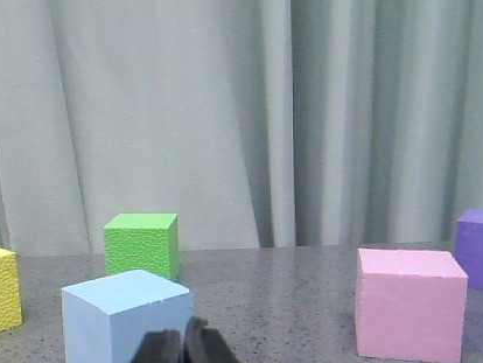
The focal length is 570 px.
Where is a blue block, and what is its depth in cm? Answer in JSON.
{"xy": [111, 312], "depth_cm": 31.5}
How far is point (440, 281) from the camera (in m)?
0.361
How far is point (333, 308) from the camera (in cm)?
47.0
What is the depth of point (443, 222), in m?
0.678
